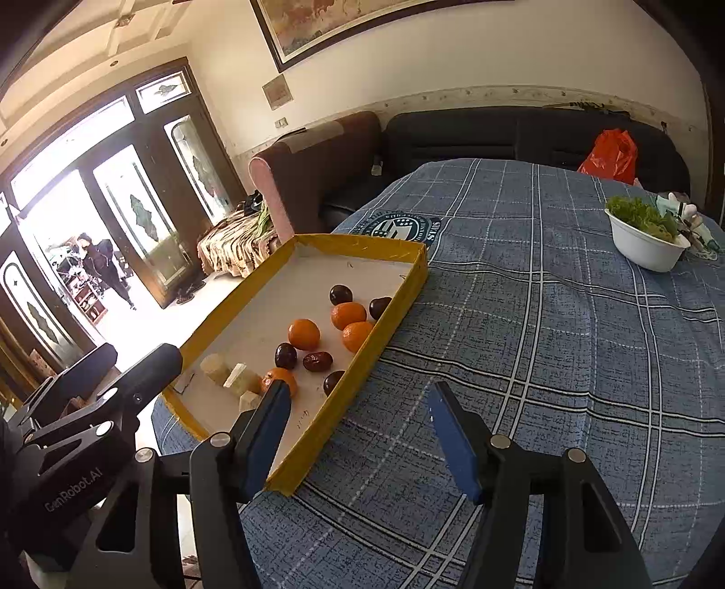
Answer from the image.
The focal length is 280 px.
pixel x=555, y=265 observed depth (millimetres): 286
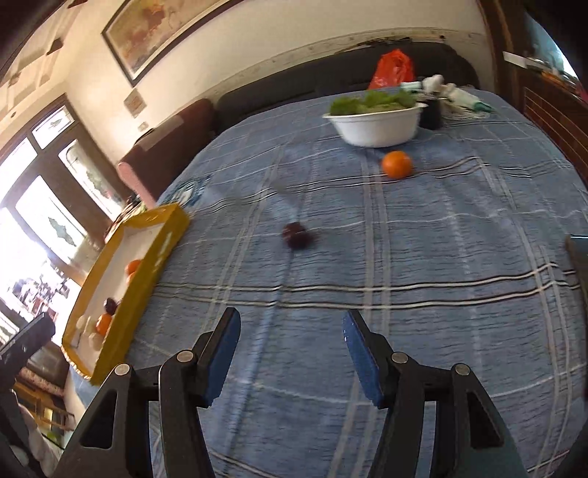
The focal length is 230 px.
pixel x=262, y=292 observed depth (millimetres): 206
